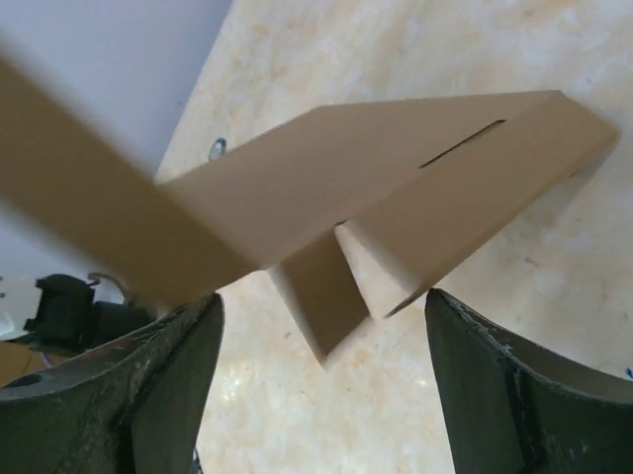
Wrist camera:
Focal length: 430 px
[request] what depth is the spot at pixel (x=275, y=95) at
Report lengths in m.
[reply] 0.47 m
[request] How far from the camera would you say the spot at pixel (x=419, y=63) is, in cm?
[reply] 30 cm
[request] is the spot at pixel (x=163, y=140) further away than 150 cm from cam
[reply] no
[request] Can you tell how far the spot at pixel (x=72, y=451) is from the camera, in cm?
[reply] 6 cm
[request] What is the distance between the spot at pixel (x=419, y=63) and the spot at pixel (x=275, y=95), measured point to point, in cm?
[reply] 21 cm
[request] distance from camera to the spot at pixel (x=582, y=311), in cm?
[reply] 18 cm
